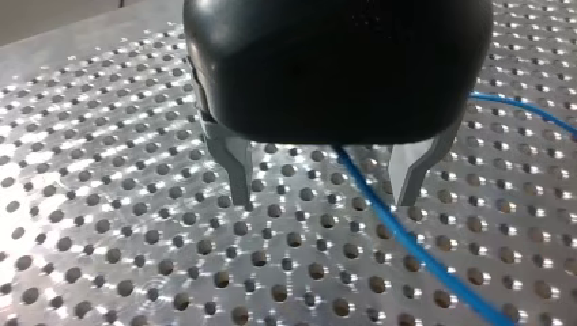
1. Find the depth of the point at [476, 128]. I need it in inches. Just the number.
9.8
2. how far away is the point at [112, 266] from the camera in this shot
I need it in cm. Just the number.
20.4
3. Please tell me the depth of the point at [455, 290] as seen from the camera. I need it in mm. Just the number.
186
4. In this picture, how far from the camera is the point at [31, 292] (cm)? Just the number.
19.8
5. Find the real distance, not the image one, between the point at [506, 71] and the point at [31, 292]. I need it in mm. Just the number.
306
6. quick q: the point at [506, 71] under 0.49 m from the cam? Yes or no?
yes
